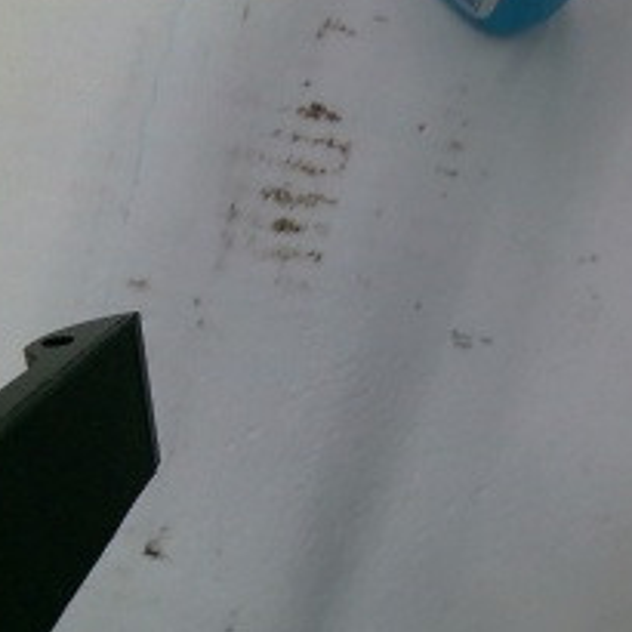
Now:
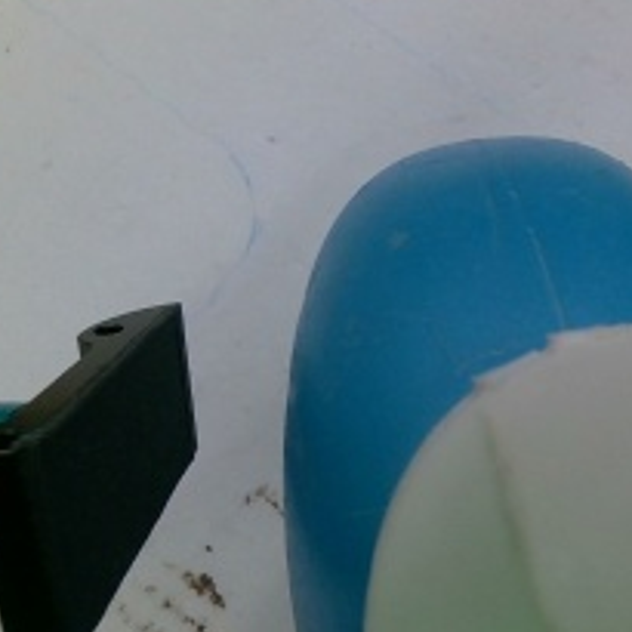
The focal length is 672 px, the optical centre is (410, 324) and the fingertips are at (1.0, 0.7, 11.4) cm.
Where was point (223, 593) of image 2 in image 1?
[335, 110]
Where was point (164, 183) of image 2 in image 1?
out of view
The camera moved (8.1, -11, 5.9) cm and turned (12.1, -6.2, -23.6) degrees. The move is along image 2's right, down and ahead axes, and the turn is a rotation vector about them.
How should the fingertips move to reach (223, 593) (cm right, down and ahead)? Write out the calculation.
In image 1: (335, 110)
Lens distortion: small
With the camera's turn undone = (335, 110) rotated by (-12.1, 6.2, 23.6) degrees = (468, 258)
Disparity in y = 258 - 593 = -335 px
Pixels from centre = 258 - 324 = -66 px
Depth = (focal length * move down - pixels from centre * move ahead) / disparity = (672 * (-11) - (-66) * 5.9) / (-335) = (-7392 - (-389.4)) / (-335) = -7002.6 / (-335) = 20.9 cm
Right of the camera = (x - centre x) * depth / focal length = (223 - 410) * 20.9 / 672 = -5.8 cm
Down from the camera = (y - centre y) * depth / focal length = (593 - 324) * 20.9 / 672 = 8.4 cm
From the fingertips = (right, down, depth) - fingertips = (-5.8, 8.4, 20.9) - (1.0, 0.7, 11.4) = (-6.8, 7.7, 9.5) cm
Between the fingers? no
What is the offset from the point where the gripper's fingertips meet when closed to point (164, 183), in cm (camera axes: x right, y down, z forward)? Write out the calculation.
In image 1: out of view, so can't triangulate
Depth: about 24.1 cm
Right of the camera = (x - centre x) * depth / focal length = (164 - 410) * 24.1 / 672 = -8.8 cm
Down from the camera = (y - centre y) * depth / focal length = (183 - 324) * 24.1 / 672 = -5.1 cm
From the fingertips = (right, down, depth) - fingertips = (-8.8, -5.1, 24.1) - (1.0, 0.7, 11.4) = (-9.8, -5.8, 12.7) cm
Between the fingers? no
